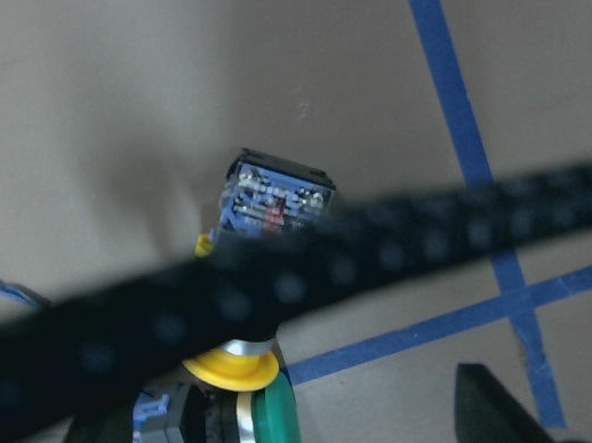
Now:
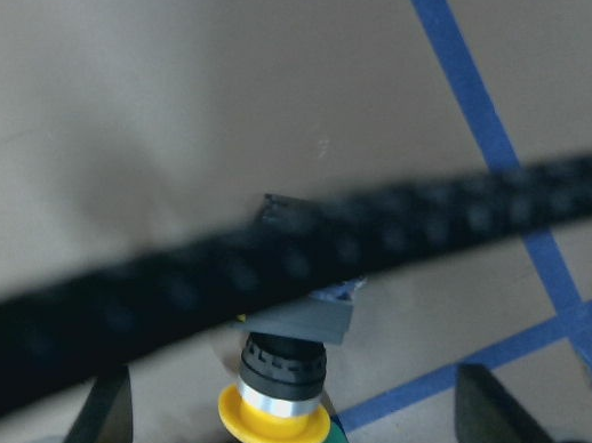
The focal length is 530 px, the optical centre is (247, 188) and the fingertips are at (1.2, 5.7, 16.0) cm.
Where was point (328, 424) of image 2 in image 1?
[276, 369]
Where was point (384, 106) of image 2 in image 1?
[365, 79]
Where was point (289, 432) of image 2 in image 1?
[240, 370]
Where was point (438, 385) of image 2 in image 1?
[384, 349]
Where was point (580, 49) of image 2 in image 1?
[552, 47]
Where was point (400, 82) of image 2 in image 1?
[383, 58]
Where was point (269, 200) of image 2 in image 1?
[245, 152]
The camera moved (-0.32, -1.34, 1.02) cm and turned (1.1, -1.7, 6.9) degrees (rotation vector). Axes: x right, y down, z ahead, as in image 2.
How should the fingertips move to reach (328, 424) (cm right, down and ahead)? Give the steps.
In image 1: (276, 369)
Lens distortion: small
With the camera's turn undone = (276, 369) rotated by (-1.1, 1.7, -6.9) degrees = (314, 375)
Parallax in y = 375 - 424 = -49 px
Pixels from centre = 375 - 188 = 187 px
Depth = (focal length · move down - pixels from centre · move ahead) / parallax = (530 · (-1.34) - 187 · 1.02) / (-49) = (-710.2 - 190.74) / (-49) = -900.94 / (-49) = 18.4 cm
Right of the camera = (x - centre x) · depth / focal length = (328 - 247) · 18.4 / 530 = 2.8 cm
Down from the camera = (y - centre y) · depth / focal length = (424 - 188) · 18.4 / 530 = 8.2 cm
From the fingertips = (right, down, depth) - fingertips = (2.8, 8.2, 18.4) - (1.2, 5.7, 16.0) = (1.6, 2.5, 2.4) cm
Would closing now pinch that exact spot? no
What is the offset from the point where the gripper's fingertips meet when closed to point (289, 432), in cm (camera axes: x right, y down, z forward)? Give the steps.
In image 1: (240, 370)
Lens distortion: small
With the camera's turn undone = (240, 370) rotated by (-1.1, 1.7, -6.9) degrees = (278, 380)
Parallax in y = 380 - 432 = -52 px
Pixels from centre = 380 - 188 = 192 px
Depth = (focal length · move down - pixels from centre · move ahead) / parallax = (530 · (-1.34) - 192 · 1.02) / (-52) = (-710.2 - 195.84) / (-52) = -906.04 / (-52) = 17.4 cm
Right of the camera = (x - centre x) · depth / focal length = (289 - 247) · 17.4 / 530 = 1.4 cm
Down from the camera = (y - centre y) · depth / focal length = (432 - 188) · 17.4 / 530 = 8.0 cm
From the fingertips = (right, down, depth) - fingertips = (1.4, 8.0, 17.4) - (1.2, 5.7, 16.0) = (0.2, 2.3, 1.4) cm
Would closing now pinch that exact spot? no
